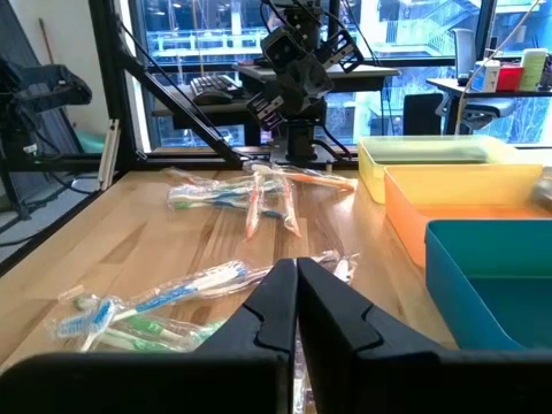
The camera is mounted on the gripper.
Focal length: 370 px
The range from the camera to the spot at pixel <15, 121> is 0.77 m.
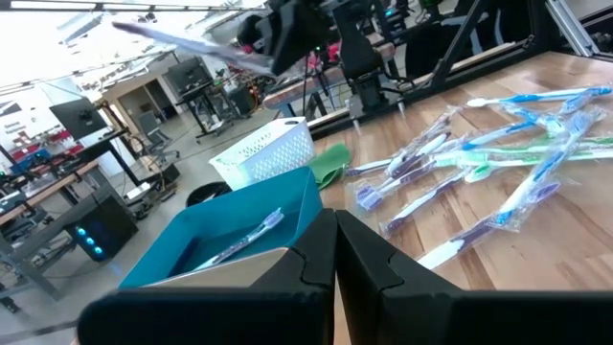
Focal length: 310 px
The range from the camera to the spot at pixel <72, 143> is 3.69 m.
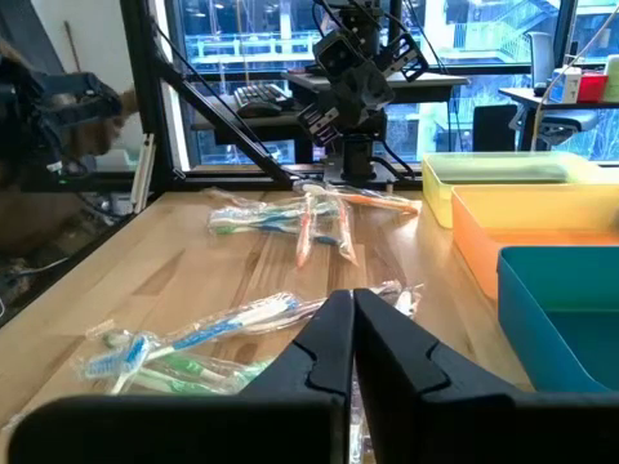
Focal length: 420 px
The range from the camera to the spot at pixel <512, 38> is 3.22 m.
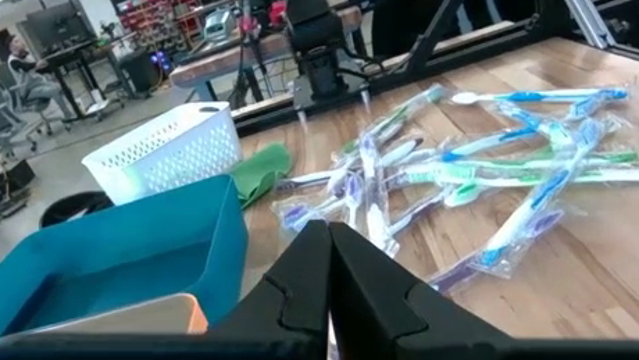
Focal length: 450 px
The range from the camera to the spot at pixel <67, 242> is 0.49 m.
